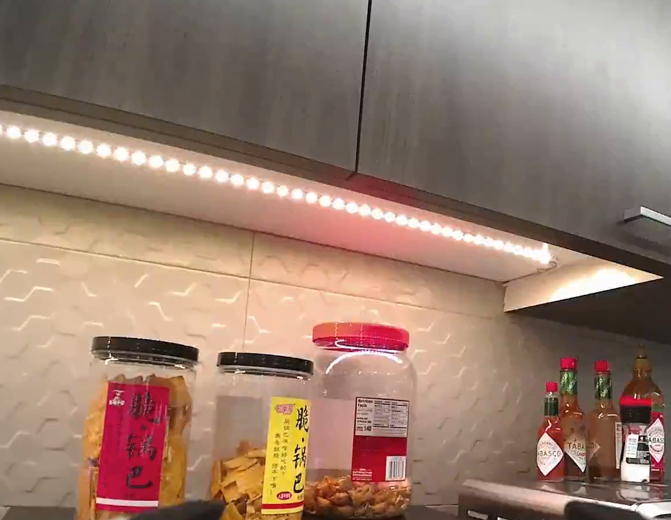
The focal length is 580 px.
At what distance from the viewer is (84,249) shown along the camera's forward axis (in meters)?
0.692

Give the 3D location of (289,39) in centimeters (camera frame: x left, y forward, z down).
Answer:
(3.6, 45.9, -17.0)

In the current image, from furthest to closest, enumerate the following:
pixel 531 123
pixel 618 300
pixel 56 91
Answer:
pixel 618 300 → pixel 531 123 → pixel 56 91

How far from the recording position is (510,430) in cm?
88.7

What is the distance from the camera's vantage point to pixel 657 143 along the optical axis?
0.632 metres

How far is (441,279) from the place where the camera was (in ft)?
2.924

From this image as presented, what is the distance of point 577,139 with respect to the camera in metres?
0.574

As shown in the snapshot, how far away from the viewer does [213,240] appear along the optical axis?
2.486 ft

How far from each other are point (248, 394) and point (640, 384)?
0.590m

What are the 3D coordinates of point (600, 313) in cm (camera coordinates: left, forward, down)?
(-42.2, 87.3, 7.5)

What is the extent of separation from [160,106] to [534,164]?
0.334m

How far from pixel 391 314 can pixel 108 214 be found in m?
0.403

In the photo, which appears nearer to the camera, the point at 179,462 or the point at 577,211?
the point at 179,462

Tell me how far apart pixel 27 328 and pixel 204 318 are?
0.202 meters

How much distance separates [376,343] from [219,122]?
33.5 cm

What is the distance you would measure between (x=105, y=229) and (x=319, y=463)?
1.242ft

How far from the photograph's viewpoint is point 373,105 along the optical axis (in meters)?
0.477

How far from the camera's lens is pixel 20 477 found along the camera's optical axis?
60.5 cm

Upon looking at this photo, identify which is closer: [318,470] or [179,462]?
[179,462]

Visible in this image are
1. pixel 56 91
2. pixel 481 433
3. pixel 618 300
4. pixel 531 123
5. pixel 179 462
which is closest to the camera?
pixel 56 91

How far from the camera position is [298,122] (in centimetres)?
44.7

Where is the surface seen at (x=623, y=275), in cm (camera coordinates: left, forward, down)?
(-37.3, 71.1, 1.2)
